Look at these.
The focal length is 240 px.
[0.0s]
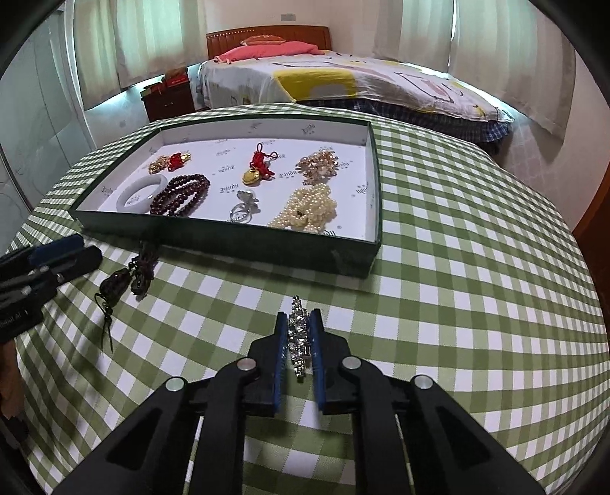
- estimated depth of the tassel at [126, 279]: 148 mm
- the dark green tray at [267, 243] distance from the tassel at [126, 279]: 118 mm
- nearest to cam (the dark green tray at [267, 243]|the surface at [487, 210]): the dark green tray at [267, 243]
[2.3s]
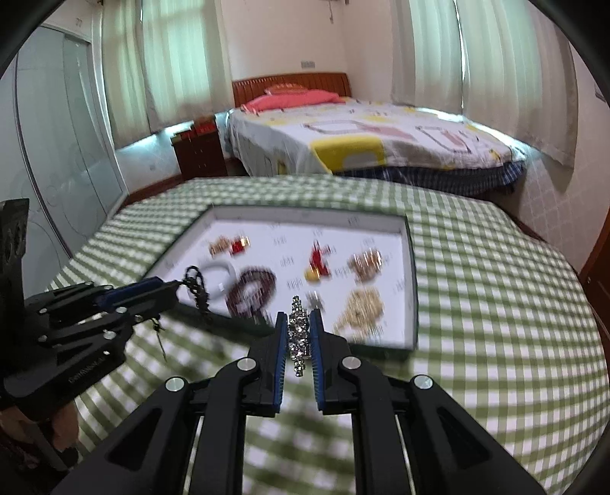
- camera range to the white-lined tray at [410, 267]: 244 mm
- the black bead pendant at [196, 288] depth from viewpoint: 185 mm
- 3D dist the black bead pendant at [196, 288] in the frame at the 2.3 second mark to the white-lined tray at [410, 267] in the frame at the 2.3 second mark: 222 mm
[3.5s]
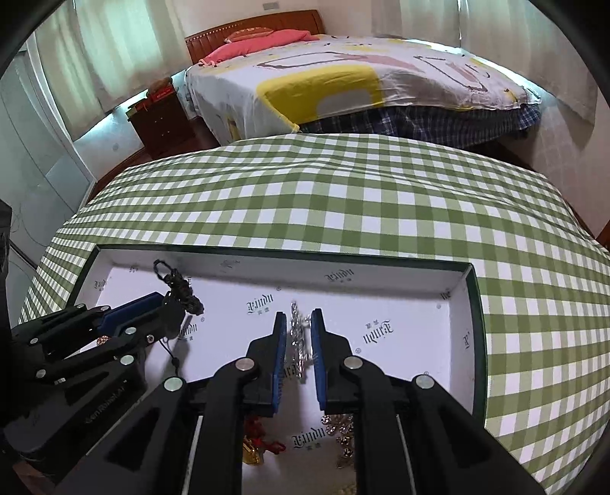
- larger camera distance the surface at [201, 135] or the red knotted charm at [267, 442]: the surface at [201, 135]
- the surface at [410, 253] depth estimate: 156 mm
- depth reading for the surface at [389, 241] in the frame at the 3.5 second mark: 164 mm
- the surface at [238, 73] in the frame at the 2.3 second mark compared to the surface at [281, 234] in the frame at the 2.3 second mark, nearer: the surface at [281, 234] in the frame at the 2.3 second mark
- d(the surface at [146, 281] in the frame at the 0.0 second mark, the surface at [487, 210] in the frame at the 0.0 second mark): 341 mm
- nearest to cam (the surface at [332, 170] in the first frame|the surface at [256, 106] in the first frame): the surface at [332, 170] in the first frame
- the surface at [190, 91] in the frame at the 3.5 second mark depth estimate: 1306 mm
